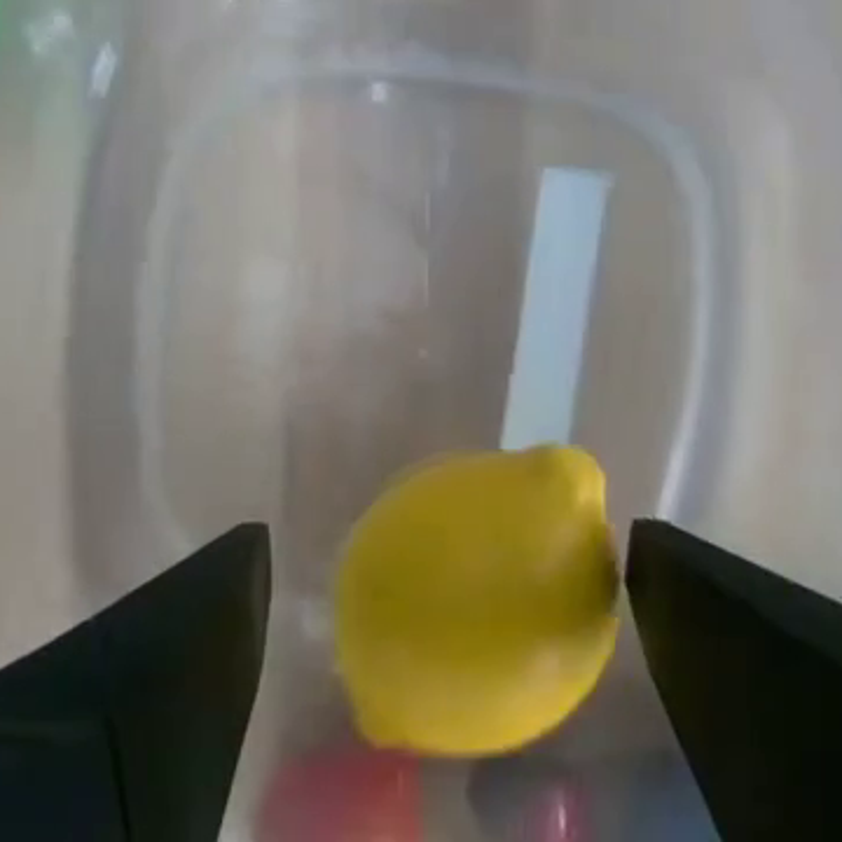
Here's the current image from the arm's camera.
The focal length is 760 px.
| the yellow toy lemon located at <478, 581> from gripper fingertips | 5mm. |
